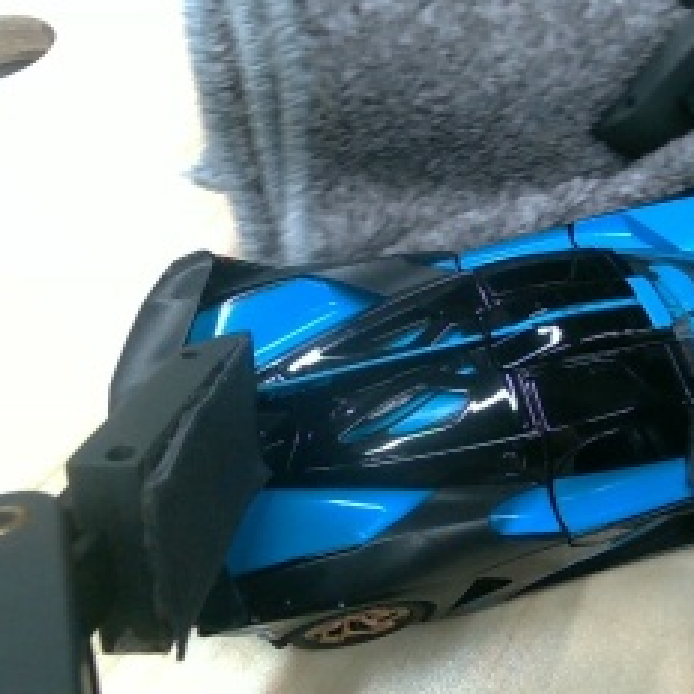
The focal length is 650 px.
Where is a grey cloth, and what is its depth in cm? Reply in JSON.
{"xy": [405, 94], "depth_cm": 13.2}
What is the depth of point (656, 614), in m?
0.113
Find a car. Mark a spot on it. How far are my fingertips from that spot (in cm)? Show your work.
Where the fingertips would meet: at (468, 378), depth ≈ 11.4 cm
Car: at (477, 372), depth ≈ 10.0 cm
Ahead = object depth - fingertip depth = 10.0 - 11.4 = -1.4 cm
Right of the fingertips ≈ 0.0 cm
Down from the fingertips ≈ -0.2 cm
Distance = sqrt(ahead^2 + right^2 + down^2) = sqrt((-1.4)^2 + 0.0^2 + (-0.2)^2) = 1.4 cm
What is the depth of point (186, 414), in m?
0.072
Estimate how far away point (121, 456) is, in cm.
6.5
